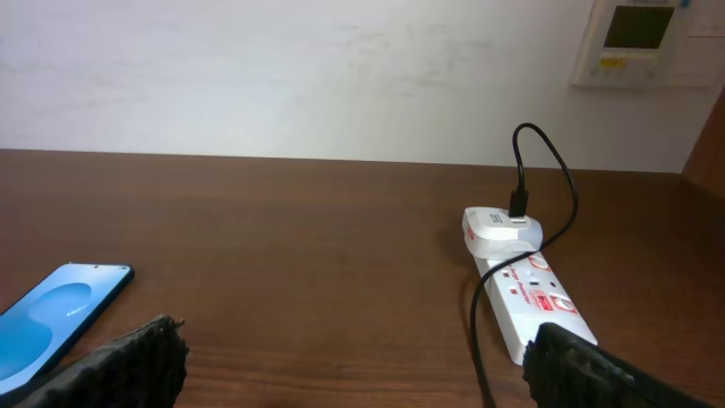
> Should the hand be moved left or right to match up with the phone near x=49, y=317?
In this image, the phone near x=49, y=317 sits on the gripper's left.
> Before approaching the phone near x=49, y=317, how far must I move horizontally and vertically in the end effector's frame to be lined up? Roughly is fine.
To line the gripper up with the phone near x=49, y=317 in its own frame, it should move 26 cm left and 14 cm down.
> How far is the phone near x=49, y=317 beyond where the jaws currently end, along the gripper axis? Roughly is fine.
The forward offset of the phone near x=49, y=317 from the gripper's fingertips along the gripper's pointing direction is 16 cm.
